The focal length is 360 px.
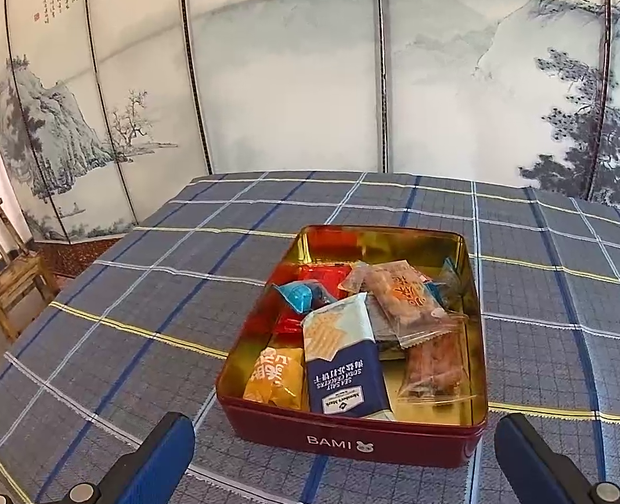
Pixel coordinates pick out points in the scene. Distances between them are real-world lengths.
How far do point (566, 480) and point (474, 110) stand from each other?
792 mm

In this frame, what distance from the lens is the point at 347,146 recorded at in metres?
0.844

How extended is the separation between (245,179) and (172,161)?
1.508ft

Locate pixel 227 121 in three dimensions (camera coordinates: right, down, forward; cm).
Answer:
(-22.4, -35.8, 90.7)

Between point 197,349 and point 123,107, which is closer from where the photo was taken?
point 197,349

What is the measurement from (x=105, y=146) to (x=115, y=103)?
191mm

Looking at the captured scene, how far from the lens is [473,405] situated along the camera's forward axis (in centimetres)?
20.8

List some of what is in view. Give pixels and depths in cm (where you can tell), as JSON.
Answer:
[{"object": "small wooden chair", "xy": [0, 266]}, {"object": "orange packet", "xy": [276, 376], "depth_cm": 23.5}, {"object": "red tin", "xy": [359, 443], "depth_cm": 19.6}, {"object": "blue cracker pack", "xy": [343, 362], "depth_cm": 24.8}]

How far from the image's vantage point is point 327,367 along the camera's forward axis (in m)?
0.251

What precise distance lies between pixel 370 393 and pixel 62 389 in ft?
1.029

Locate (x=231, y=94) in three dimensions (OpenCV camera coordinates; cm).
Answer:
(-20.8, -41.8, 86.2)

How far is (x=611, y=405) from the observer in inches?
7.80

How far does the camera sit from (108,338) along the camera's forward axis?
0.349m

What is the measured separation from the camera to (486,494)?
0.554ft

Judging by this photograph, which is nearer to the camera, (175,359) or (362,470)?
(362,470)

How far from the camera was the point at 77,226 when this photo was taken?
1424 millimetres

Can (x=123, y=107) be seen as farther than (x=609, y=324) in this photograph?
Yes

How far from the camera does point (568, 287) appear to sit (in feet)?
1.099
